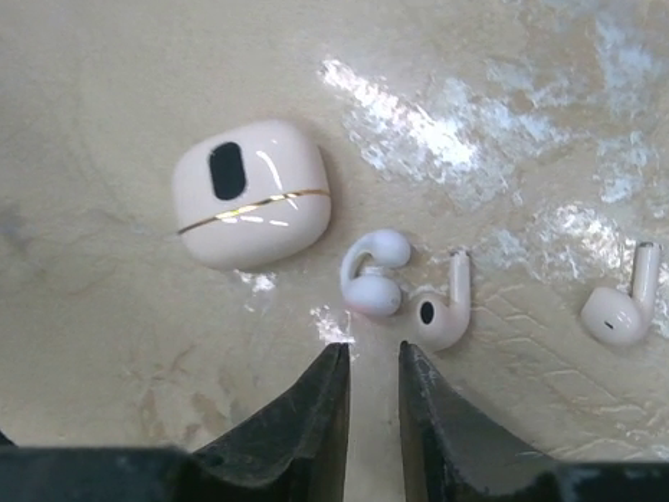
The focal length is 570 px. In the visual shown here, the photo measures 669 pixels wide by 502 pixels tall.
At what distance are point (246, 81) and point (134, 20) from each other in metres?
0.058

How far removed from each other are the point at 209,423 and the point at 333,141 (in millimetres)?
109

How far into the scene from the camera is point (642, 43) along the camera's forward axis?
0.539 ft

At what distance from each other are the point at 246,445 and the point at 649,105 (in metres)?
0.151

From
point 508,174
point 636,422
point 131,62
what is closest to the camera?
point 636,422

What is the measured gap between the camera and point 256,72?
0.688 ft

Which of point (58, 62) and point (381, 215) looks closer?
point (381, 215)

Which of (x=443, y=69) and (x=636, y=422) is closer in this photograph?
(x=636, y=422)

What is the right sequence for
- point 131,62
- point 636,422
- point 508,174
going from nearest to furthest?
point 636,422, point 508,174, point 131,62

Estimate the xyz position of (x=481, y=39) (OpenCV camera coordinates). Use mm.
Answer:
(47, -67, 182)

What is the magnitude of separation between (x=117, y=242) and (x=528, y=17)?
0.167 meters

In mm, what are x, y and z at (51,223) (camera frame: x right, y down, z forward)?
(-114, -11, 237)

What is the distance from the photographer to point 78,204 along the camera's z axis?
23.3cm

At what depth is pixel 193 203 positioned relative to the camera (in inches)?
7.31

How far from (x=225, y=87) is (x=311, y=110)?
3.6 cm

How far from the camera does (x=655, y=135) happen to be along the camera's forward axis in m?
0.160

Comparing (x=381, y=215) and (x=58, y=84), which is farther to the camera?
(x=58, y=84)

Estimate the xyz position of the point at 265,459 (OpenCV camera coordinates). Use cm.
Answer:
(-0.9, 2.7, 7.4)

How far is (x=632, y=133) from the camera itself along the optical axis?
0.534 feet

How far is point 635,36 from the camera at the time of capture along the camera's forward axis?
0.165 metres

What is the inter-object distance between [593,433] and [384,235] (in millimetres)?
87

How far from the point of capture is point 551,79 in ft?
0.566

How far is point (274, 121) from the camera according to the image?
186mm
